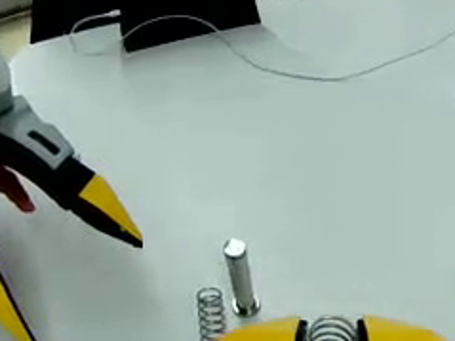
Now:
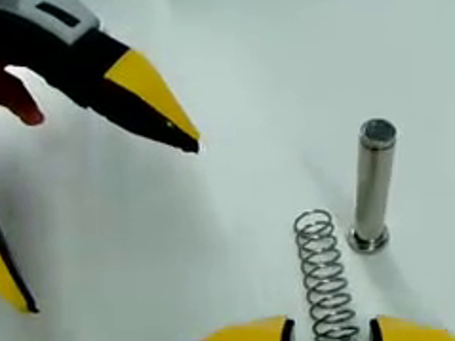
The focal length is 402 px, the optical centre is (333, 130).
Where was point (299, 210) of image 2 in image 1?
[201, 286]
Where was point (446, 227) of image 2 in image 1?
[301, 301]
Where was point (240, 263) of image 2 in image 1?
[165, 317]
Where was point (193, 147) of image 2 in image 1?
[139, 245]
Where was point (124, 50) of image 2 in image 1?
[92, 175]
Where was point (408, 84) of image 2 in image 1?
[298, 189]
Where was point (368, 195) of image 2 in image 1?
[237, 281]
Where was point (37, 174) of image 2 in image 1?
[27, 244]
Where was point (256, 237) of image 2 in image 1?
[176, 300]
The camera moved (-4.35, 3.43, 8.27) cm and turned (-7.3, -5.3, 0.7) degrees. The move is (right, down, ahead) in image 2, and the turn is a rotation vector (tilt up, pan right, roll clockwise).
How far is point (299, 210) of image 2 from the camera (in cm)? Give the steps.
Match in image 1: (201, 286)
Lens distortion: too large to triangulate
Depth ~ 17.0 cm
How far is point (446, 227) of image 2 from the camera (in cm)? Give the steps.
Match in image 1: (301, 301)
Lens distortion: too large to triangulate
Depth ~ 16.1 cm
